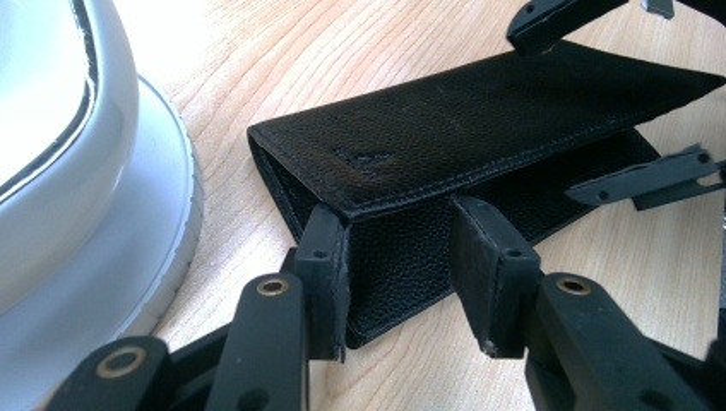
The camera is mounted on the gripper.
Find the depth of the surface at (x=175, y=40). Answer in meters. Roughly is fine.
Depth: 0.19 m.
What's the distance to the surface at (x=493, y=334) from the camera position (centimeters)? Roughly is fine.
It's roughly 8 cm from the lens.
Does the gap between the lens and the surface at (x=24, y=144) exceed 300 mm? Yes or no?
No
